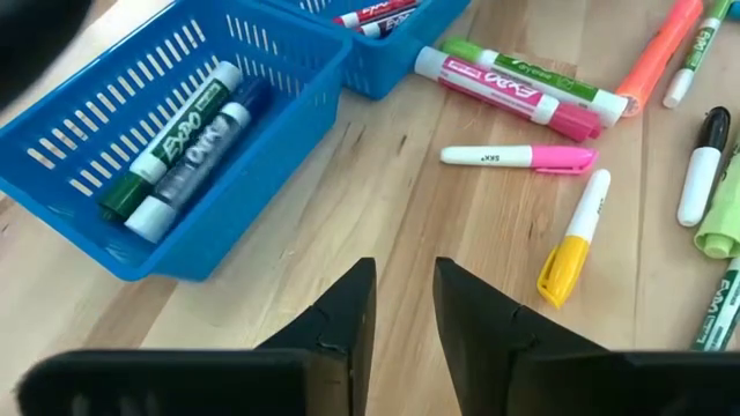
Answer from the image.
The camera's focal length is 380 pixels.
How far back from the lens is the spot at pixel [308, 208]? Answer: Approx. 8.4 inches.
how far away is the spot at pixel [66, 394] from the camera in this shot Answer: Approx. 1.4 inches.
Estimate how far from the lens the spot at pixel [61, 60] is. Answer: Approx. 11.0 inches.
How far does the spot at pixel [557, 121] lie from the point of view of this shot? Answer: Approx. 8.7 inches.
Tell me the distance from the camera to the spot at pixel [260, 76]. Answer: Approx. 9.6 inches.
